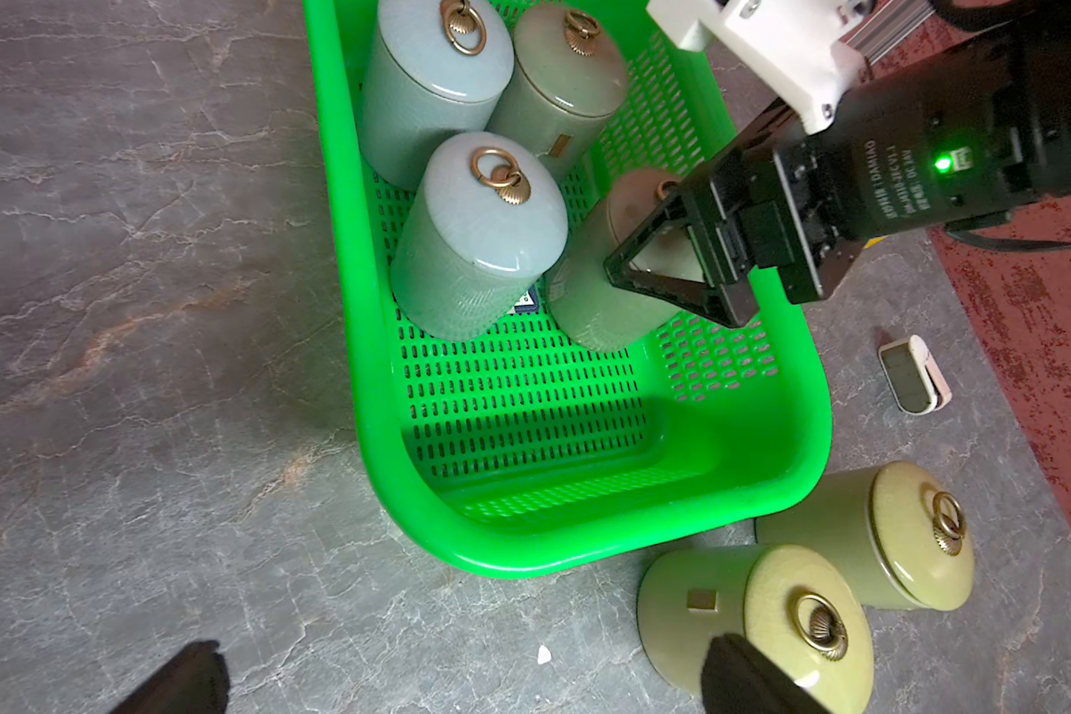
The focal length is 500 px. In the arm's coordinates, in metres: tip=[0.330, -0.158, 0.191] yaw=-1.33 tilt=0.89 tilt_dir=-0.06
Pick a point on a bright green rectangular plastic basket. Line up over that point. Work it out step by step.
Bright green rectangular plastic basket: at (546, 454)
Going straight down, the gripper lands at: (340, 613)
Error right in the image ≈ 0.121 m
Error up in the image ≈ 0.086 m
Image right, in the arm's axes = (cos(yaw), sin(yaw)) = (cos(-1.33), sin(-1.33)) = (0.238, -0.971)
Image up, in the arm's axes = (-sin(yaw), cos(yaw)) = (0.971, 0.238)
Move = error right * image right + error up * image up = 0.121 * (0.238, -0.971) + 0.086 * (0.971, 0.238) = (0.112, -0.097) m
New position = tip + move = (0.330, -0.158) + (0.112, -0.097) = (0.442, -0.255) m
Length of the move = sqrt(0.112^2 + (-0.097)^2) = 0.148 m
Already lined up (within 0.02 m)? 0.148 >= 0.02, so no
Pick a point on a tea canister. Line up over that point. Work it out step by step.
Tea canister: at (442, 53)
Going straight down, the gripper lands at: (340, 613)
Error right in the image ≈ 0.018 m
Error up in the image ≈ 0.257 m
Image right, in the arm's axes = (cos(yaw), sin(yaw)) = (cos(-1.33), sin(-1.33)) = (0.238, -0.971)
Image up, in the arm's axes = (-sin(yaw), cos(yaw)) = (0.971, 0.238)
Move = error right * image right + error up * image up = 0.018 * (0.238, -0.971) + 0.257 * (0.971, 0.238) = (0.254, 0.044) m
New position = tip + move = (0.330, -0.158) + (0.254, 0.044) = (0.584, -0.114) m
Length of the move = sqrt(0.254^2 + 0.044^2) = 0.258 m
Already lined up (within 0.02 m)? 0.258 >= 0.02, so no
